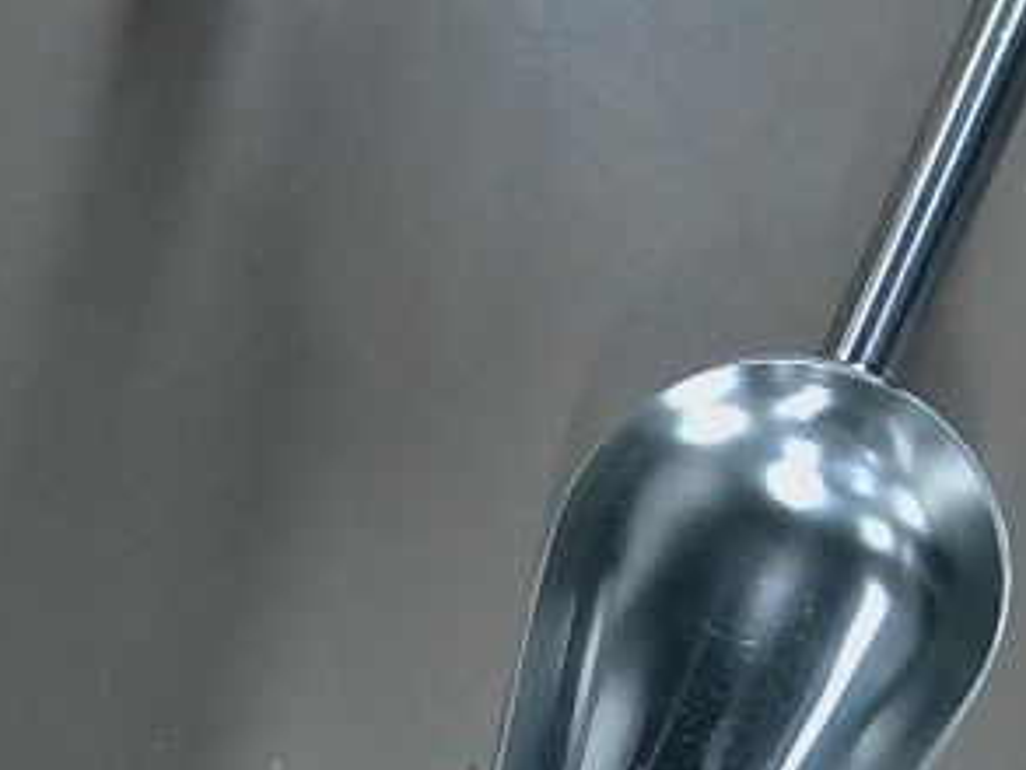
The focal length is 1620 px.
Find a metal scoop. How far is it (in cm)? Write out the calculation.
Position in the image: (772, 596)
Opposite edges: (685, 381), (1006, 582)
Apparent size = sqrt((1006 - 685)**2 + (582 - 381)**2) = 379 px
Real size ~ 7.9 cm
Depth = focal length * real size / apparent size = 1620 * 7.9 / 379 = 33.8 cm
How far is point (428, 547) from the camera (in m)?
0.379
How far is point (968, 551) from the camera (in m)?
0.340
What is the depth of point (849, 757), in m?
0.352
